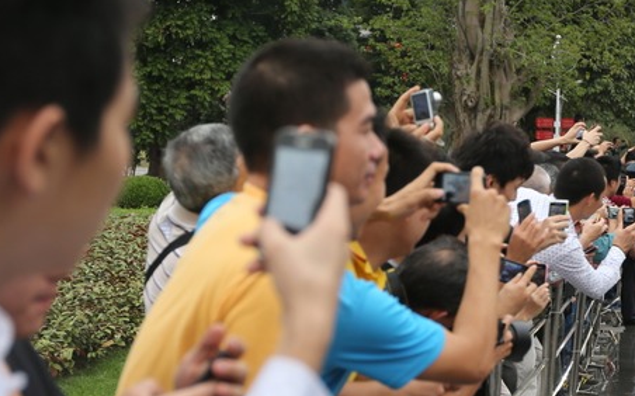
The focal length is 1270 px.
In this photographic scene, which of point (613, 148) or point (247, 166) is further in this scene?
point (613, 148)

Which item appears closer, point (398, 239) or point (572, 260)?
point (398, 239)

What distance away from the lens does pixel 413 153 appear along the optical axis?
4.33 metres

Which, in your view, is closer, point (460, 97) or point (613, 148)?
point (613, 148)

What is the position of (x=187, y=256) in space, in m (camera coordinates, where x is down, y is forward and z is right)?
(0.11, 2.47, -0.25)

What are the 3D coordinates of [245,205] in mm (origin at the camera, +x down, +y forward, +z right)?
(16, 2519, -143)

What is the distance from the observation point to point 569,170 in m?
7.34

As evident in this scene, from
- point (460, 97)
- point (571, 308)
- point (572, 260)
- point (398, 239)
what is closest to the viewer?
point (398, 239)

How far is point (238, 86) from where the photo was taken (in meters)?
2.79

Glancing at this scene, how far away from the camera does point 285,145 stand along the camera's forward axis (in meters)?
1.50

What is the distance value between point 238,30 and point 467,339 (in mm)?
38028

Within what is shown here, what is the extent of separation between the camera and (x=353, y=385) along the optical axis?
3.09 m

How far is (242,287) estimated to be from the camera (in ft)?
7.60

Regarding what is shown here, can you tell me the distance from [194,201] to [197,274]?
8.65 ft

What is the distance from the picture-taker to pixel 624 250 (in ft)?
23.4

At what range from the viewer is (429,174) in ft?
11.7

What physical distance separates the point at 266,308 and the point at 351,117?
21.7 inches

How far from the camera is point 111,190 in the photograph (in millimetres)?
1347

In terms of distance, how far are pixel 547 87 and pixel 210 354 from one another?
19920 mm

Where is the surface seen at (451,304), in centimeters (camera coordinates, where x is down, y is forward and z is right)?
(34, 409, 44)

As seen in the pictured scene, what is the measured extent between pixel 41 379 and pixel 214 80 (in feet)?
124

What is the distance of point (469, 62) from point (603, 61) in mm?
2923

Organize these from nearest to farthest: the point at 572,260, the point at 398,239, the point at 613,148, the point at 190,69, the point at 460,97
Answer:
1. the point at 398,239
2. the point at 572,260
3. the point at 613,148
4. the point at 460,97
5. the point at 190,69
